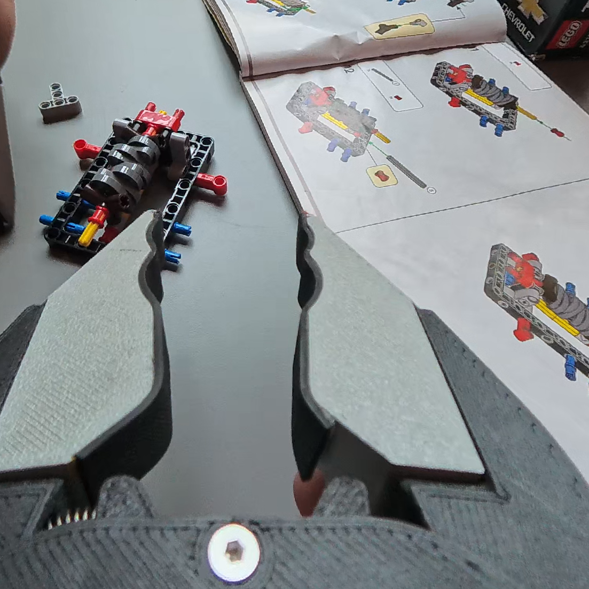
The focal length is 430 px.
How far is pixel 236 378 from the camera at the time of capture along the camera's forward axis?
17.5cm

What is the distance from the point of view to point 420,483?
0.068m

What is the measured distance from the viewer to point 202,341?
7.09 inches

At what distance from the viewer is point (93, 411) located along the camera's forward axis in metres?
0.068

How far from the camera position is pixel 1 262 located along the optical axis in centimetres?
18.3

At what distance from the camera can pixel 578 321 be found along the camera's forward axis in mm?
206

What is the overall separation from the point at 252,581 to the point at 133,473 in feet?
0.099

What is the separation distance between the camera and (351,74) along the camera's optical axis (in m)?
0.276

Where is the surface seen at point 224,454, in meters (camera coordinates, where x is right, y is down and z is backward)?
(-0.027, 0.058, -0.161)

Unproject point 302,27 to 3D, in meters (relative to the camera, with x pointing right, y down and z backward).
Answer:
(0.004, -0.177, -0.274)

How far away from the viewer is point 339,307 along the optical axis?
0.096m

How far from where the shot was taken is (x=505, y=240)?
0.224 meters

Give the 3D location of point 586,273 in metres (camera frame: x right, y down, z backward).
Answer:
(0.131, -0.012, -0.220)
